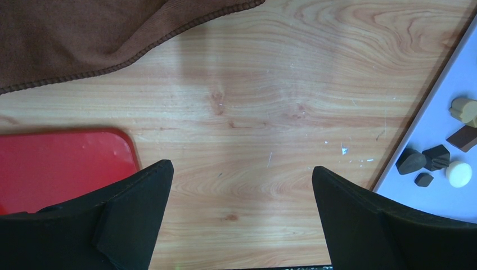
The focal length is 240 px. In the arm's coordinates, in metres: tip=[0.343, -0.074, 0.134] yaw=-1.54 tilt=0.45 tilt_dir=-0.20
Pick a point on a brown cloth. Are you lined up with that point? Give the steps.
Brown cloth: pixel (72, 39)
Spot straight below the gripper: (231, 106)
Offset right in the image ≈ -0.140 m
Offset up in the image ≈ 0.066 m
Image right, in the arm's axes = (cos(yaw), sin(yaw)) = (cos(-1.54), sin(-1.54)) = (0.031, -1.000)
Image up, in the arm's axes = (-sin(yaw), cos(yaw)) = (1.000, 0.031)
Move = offset right × image right + offset up × image up = -0.140 × (0.031, -1.000) + 0.066 × (1.000, 0.031) = (0.062, 0.142) m
New position = tip + move = (0.343, -0.074) + (0.062, 0.142) = (0.405, 0.068) m
Distance to move = √(0.062² + 0.142²) = 0.155 m
Lined up (within 0.02 m)? 0.155 ≥ 0.02, so no
